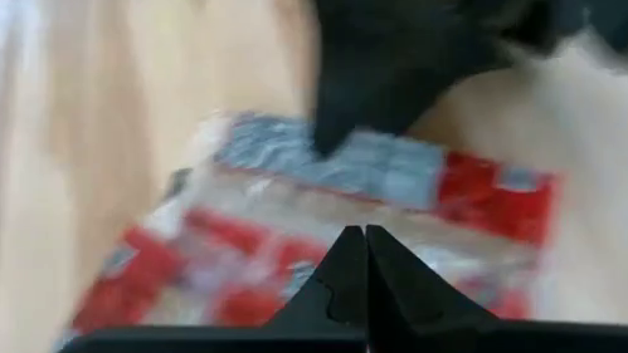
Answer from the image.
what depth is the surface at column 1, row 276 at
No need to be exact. 9 inches or so.
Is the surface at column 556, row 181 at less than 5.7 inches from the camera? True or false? false
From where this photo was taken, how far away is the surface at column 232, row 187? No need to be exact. I'd estimate 8 inches.
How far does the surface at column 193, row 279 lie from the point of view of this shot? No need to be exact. 7 inches from the camera.
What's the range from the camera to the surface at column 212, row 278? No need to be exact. Looks like 7 inches.
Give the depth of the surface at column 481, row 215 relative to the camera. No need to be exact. That's 7 inches.
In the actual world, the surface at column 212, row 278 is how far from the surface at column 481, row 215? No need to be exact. My estimate is 5 inches.
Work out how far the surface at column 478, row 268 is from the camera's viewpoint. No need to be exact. It's 7 inches away.
